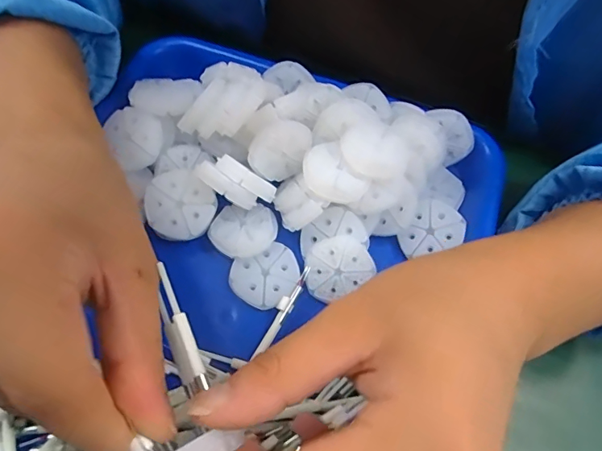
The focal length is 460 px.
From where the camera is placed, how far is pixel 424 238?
27.2 centimetres

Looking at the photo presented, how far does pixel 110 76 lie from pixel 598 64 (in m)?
0.282

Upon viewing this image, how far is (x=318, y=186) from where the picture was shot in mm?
251

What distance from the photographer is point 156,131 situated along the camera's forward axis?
0.272m

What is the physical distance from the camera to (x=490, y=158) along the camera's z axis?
284mm

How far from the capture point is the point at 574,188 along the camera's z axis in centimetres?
24.3

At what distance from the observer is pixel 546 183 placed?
249 mm

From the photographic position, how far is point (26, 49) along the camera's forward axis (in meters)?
0.211

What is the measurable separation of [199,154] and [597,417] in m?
0.272

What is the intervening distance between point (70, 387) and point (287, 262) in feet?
0.476

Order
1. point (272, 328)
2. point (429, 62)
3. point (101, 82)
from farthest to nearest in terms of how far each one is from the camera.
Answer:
point (429, 62) → point (101, 82) → point (272, 328)

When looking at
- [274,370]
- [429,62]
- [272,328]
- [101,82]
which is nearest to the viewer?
[274,370]

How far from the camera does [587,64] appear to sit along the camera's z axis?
0.855ft

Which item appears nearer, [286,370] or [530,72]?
[286,370]

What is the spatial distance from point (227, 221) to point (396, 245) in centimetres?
10.1

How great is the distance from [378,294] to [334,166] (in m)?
0.101

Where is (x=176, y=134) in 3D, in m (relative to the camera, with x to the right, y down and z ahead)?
(-0.077, -0.056, 0.284)

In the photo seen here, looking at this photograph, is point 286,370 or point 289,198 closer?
point 286,370

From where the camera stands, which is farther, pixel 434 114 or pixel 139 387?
pixel 434 114

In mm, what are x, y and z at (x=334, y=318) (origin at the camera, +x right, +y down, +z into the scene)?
(12, 33, 164)

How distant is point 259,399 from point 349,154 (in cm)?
14.8

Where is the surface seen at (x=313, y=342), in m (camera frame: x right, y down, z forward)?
(0.004, 0.040, 0.158)

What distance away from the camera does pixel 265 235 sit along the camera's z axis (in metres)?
0.262
